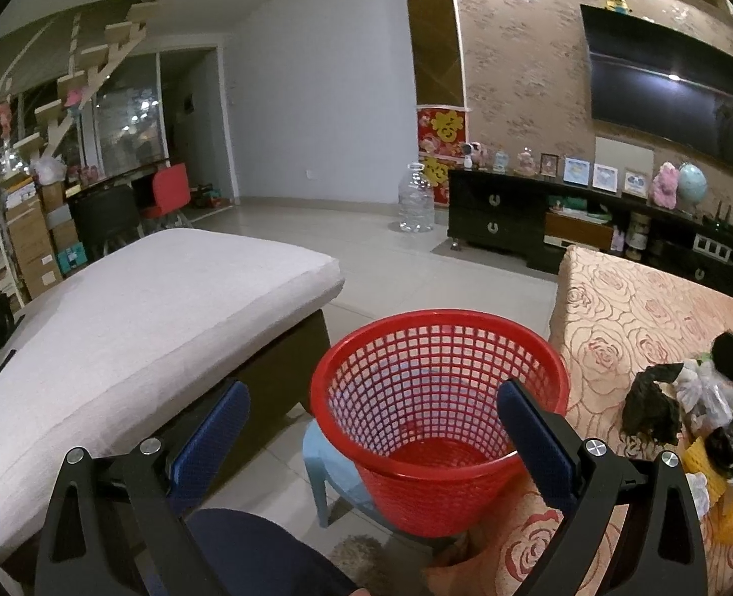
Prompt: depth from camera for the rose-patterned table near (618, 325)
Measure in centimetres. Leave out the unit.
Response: 35.6

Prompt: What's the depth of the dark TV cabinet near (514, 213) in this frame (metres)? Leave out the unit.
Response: 1.337

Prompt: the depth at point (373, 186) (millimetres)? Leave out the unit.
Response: 2284

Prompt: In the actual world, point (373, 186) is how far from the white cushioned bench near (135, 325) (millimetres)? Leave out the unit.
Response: 2136

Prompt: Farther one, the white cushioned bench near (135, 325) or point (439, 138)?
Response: point (439, 138)

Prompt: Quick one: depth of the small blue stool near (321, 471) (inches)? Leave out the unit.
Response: 14.8

